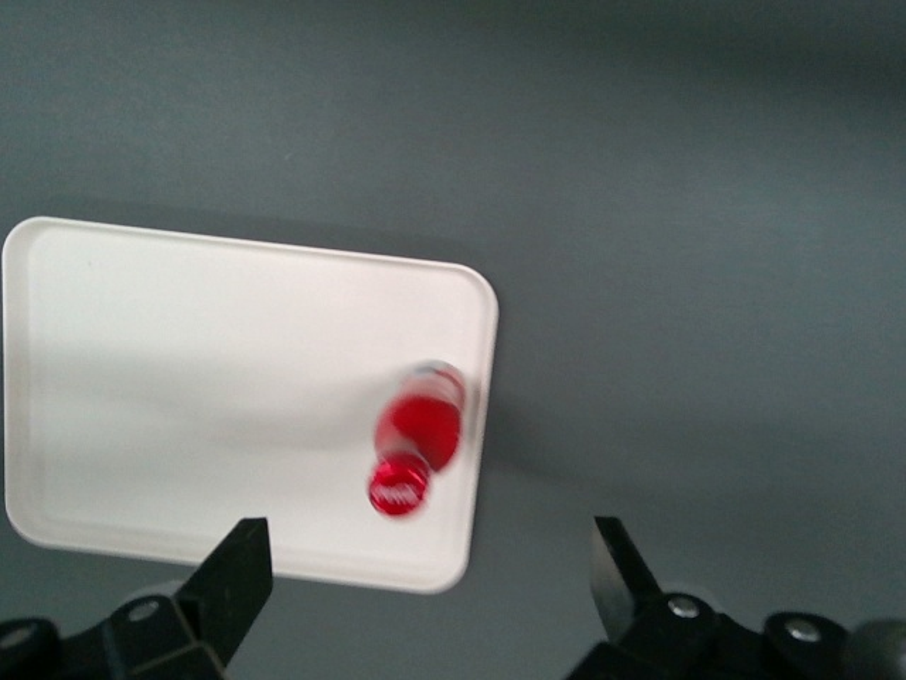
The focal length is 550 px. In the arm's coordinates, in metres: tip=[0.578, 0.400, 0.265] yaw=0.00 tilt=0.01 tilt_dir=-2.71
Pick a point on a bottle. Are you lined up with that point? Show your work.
Bottle: at (419, 424)
Where the gripper would land: (452, 361)
Offset right in the image ≈ -0.015 m
Offset up in the image ≈ -0.013 m
Image right, in the arm's axes = (cos(yaw), sin(yaw)) = (cos(0.00), sin(0.00)) = (1.000, 0.000)
Image up, in the arm's axes = (-sin(yaw), cos(yaw)) = (0.000, 1.000)
Move = offset right × image right + offset up × image up = -0.015 × (1.000, 0.000) + (-0.013) × (0.000, 1.000) = (-0.015, -0.013) m
Goal = tip + move = (0.578, 0.400) + (-0.015, -0.013) = (0.563, 0.387) m
Distance to move = √((-0.015)² + (-0.013)²) = 0.01985 m
Lined up (within 0.02 m)? 0.01985 < 0.02, so yes
